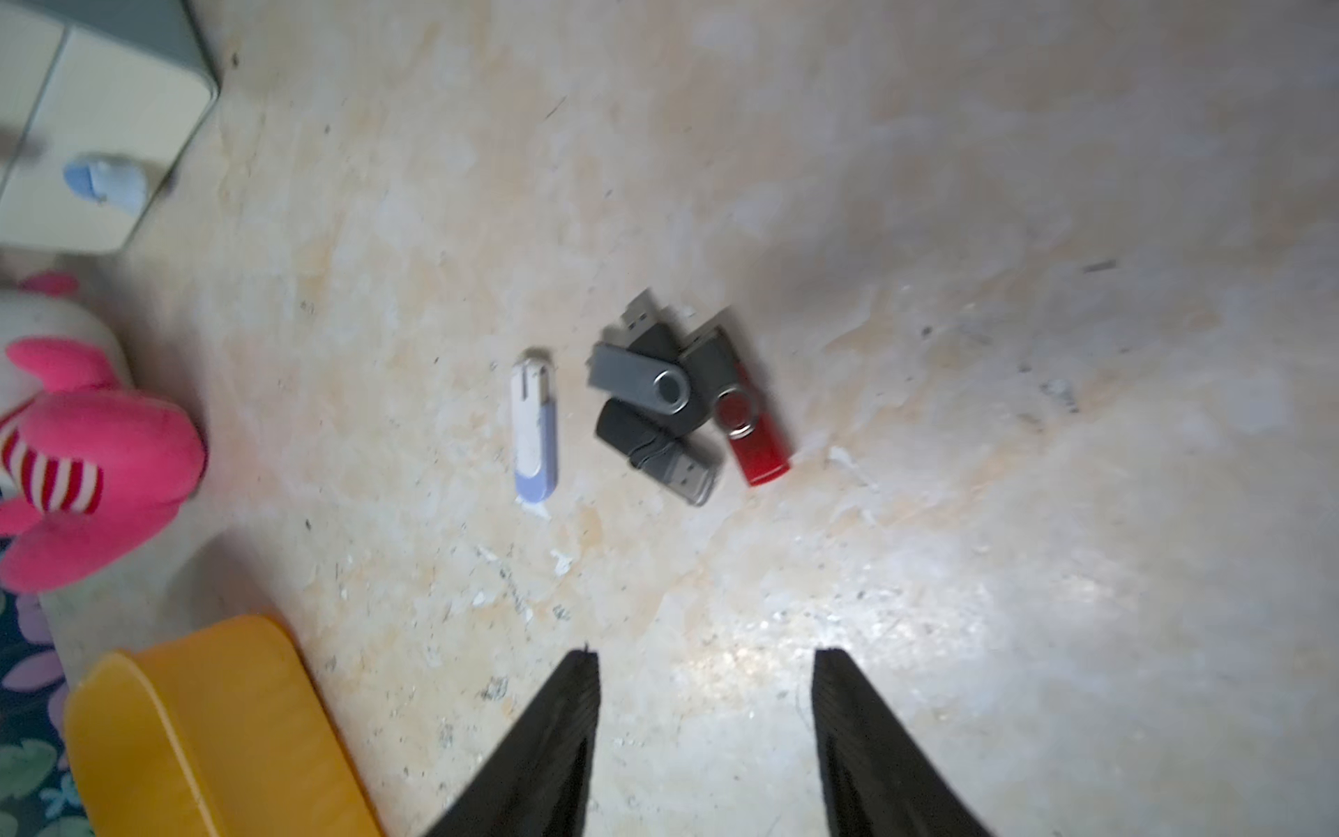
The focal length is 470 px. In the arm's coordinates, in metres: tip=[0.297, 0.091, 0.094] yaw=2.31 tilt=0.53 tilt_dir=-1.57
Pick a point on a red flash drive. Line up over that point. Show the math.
Red flash drive: at (713, 367)
Going straight down, the gripper lands at: (778, 530)
Gap right in the picture ~ -0.023 m
Gap up in the picture ~ 0.056 m
Picture right, in the arm's axes = (cos(yaw), sin(yaw)) = (cos(2.31), sin(2.31)) = (-0.674, 0.739)
Picture up, in the arm's axes = (-sin(yaw), cos(yaw)) = (-0.739, -0.674)
Move = gap right * picture right + gap up * picture up = -0.023 * (-0.674, 0.739) + 0.056 * (-0.739, -0.674) = (-0.026, -0.055) m
Goal = tip + move = (0.297, 0.091) + (-0.026, -0.055) = (0.271, 0.036) m
Length of the move = sqrt((-0.026)**2 + (-0.055)**2) = 0.061 m
Lined up before moving (within 0.02 m)? 0.061 >= 0.02, so no
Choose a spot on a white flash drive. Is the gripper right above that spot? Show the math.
White flash drive: at (532, 373)
Going straight down, the gripper lands at: (778, 530)
Gap right in the picture ~ -0.105 m
Gap up in the picture ~ 0.052 m
Picture right, in the arm's axes = (cos(yaw), sin(yaw)) = (cos(2.31), sin(2.31)) = (-0.674, 0.739)
Picture up, in the arm's axes = (-sin(yaw), cos(yaw)) = (-0.739, -0.674)
Move = gap right * picture right + gap up * picture up = -0.105 * (-0.674, 0.739) + 0.052 * (-0.739, -0.674) = (0.032, -0.113) m
Goal = tip + move = (0.297, 0.091) + (0.032, -0.113) = (0.329, -0.022) m
Length of the move = sqrt(0.032**2 + (-0.113)**2) = 0.117 m
Lined up (within 0.02 m)? 0.117 >= 0.02, so no
